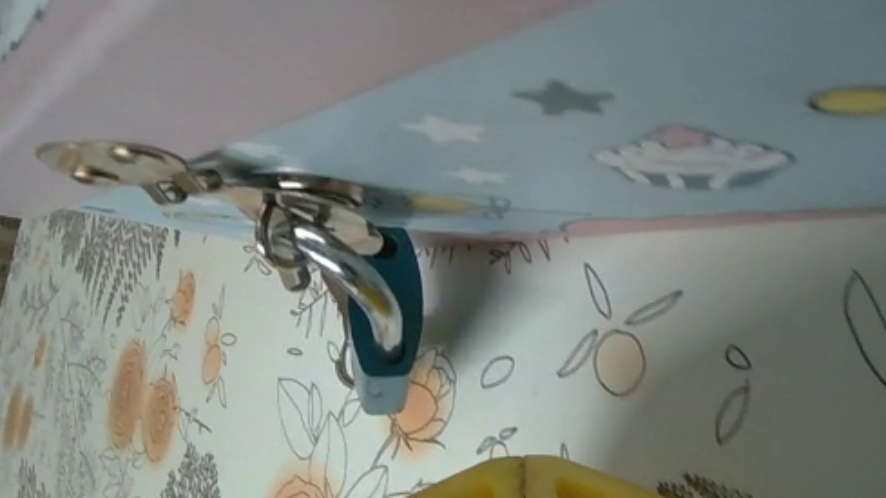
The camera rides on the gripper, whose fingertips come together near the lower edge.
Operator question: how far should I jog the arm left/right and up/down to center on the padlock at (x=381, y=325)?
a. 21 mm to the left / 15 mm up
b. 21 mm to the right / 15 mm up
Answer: a
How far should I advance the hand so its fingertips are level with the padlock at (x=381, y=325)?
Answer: 17 mm
